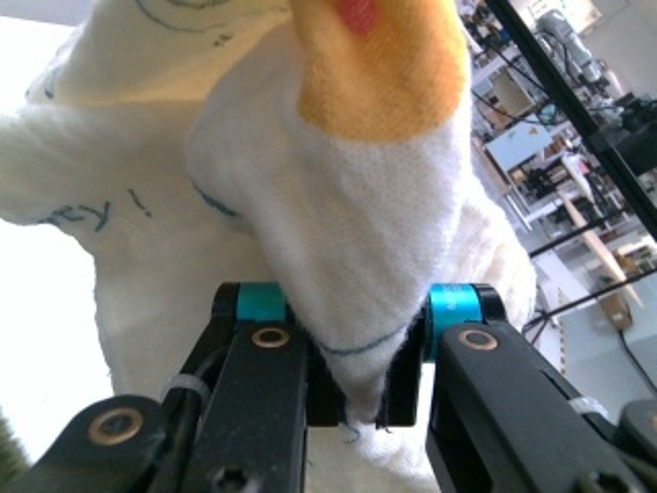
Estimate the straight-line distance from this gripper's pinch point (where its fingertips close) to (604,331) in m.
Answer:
5.797

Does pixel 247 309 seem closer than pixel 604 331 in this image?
Yes

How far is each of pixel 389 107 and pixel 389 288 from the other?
1.13 inches

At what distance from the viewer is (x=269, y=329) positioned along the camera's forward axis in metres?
0.076

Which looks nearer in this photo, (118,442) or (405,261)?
(118,442)

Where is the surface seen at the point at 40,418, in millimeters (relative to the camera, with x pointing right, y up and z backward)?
(-186, -111, -276)

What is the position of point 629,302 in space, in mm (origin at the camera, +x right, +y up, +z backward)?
(3281, -617, -5028)

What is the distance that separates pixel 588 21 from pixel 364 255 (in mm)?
5060

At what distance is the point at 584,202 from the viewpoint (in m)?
4.374

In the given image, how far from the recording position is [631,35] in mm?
3967

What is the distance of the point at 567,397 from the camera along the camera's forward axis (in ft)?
0.207

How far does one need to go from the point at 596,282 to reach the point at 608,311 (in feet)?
5.297

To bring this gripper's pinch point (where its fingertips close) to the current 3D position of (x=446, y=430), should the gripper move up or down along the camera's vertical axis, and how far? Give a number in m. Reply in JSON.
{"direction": "down", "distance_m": 0.023}

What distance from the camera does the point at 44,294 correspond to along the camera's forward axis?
315mm

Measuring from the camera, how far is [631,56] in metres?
3.995

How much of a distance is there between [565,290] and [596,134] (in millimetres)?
3022

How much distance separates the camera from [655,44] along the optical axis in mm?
3885

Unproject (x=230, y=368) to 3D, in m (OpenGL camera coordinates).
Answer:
(-0.015, -0.018, -0.065)

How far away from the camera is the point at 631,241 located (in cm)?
401.7

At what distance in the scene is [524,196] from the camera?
4.725 metres

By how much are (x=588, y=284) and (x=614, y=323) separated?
1798mm

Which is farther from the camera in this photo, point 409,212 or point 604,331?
point 604,331

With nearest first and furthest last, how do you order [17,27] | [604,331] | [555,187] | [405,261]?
[405,261], [17,27], [555,187], [604,331]

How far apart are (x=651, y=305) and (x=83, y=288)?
5859 millimetres

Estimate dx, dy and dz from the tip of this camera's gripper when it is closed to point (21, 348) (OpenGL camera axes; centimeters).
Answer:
(-21.0, -6.1, -17.3)

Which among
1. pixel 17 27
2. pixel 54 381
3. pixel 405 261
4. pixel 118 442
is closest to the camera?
pixel 118 442

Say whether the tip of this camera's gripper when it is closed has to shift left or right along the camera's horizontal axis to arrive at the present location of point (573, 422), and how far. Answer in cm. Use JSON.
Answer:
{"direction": "right", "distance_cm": 2.7}
